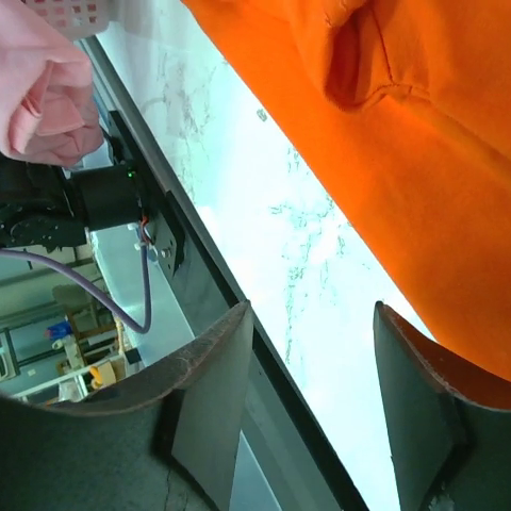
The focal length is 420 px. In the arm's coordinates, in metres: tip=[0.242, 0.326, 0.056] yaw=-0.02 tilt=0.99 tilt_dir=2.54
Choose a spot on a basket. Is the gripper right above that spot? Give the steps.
Basket: at (77, 18)
Going straight down, the gripper lands at: (390, 283)
Offset right in the image ≈ -0.353 m
Offset up in the image ≈ 0.132 m
Image right, in the arm's axes = (cos(yaw), sin(yaw)) = (cos(-0.02), sin(-0.02)) = (1.000, -0.020)
Image up, in the arm's axes = (-sin(yaw), cos(yaw)) = (0.020, 1.000)
Move = offset right · image right + offset up · image up = -0.353 · (1.000, -0.020) + 0.132 · (0.020, 1.000) = (-0.350, 0.139) m
New position = tip + move = (0.242, 0.326) + (-0.350, 0.139) = (-0.108, 0.465) m
Length of the move = √((-0.350)² + 0.139²) = 0.377 m
Lined up (within 0.02 m)? 0.377 ≥ 0.02, so no
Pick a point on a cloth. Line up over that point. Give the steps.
Cloth: at (38, 116)
Going straight down, the gripper lands at: (390, 283)
Offset right in the image ≈ -0.263 m
Offset up in the image ≈ 0.057 m
Image right, in the arm's axes = (cos(yaw), sin(yaw)) = (cos(-0.02), sin(-0.02)) = (1.000, -0.020)
Image up, in the arm's axes = (-sin(yaw), cos(yaw)) = (0.020, 1.000)
Move = offset right · image right + offset up · image up = -0.263 · (1.000, -0.020) + 0.057 · (0.020, 1.000) = (-0.262, 0.062) m
New position = tip + move = (0.242, 0.326) + (-0.262, 0.062) = (-0.020, 0.388) m
Length of the move = √((-0.262)² + 0.062²) = 0.269 m
Already lined up (within 0.02 m)? 0.269 ≥ 0.02, so no
